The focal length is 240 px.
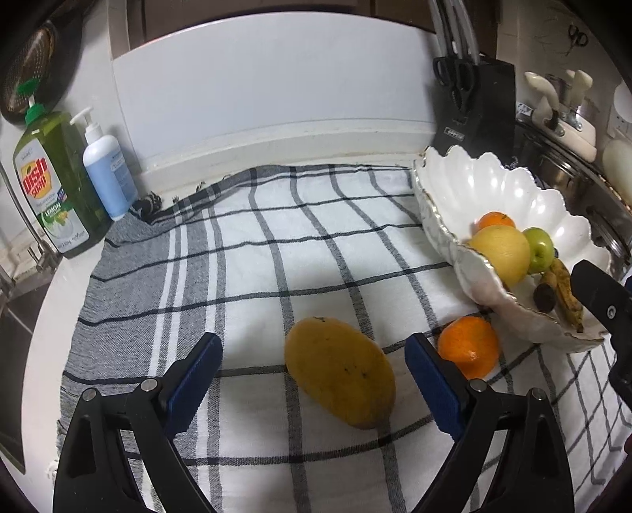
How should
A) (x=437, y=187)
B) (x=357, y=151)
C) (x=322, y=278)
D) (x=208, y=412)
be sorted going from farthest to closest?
(x=357, y=151), (x=437, y=187), (x=322, y=278), (x=208, y=412)

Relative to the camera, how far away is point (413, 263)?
213 mm

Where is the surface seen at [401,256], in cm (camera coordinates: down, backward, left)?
(-1.1, -21.9, -8.4)

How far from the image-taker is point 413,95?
32.3 cm

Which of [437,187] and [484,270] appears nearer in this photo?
[484,270]

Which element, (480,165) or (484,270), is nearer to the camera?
(484,270)

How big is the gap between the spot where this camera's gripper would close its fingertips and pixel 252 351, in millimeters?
58

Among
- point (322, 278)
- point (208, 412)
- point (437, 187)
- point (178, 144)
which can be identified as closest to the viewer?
point (208, 412)

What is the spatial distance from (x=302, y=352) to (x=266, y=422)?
0.182ft

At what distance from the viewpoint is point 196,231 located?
25.4 cm

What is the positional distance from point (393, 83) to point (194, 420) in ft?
1.625

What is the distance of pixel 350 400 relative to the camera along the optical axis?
113mm

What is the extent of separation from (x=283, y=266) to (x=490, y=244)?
17.9 cm

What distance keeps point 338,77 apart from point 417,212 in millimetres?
240

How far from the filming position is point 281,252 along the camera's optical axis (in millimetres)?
227

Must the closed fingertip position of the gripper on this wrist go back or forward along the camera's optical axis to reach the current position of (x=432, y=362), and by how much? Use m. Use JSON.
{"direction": "back", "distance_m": 0.047}

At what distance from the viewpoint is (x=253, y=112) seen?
30.1cm

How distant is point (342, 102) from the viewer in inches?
12.58

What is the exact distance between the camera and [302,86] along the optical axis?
0.287 m

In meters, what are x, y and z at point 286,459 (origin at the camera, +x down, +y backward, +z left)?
(0.115, -0.112, 0.016)

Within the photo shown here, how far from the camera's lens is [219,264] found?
219mm

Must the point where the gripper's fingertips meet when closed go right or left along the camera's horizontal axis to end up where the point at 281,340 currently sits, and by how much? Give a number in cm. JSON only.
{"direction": "left", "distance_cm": 2.2}

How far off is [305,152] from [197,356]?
0.348m

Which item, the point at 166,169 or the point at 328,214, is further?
the point at 166,169

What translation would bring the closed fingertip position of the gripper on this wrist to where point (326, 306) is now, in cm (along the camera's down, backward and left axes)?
(-0.5, -5.6, -1.1)

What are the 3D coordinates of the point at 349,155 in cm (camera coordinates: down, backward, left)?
(-18.8, -37.4, -6.1)

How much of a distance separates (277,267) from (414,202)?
191 millimetres
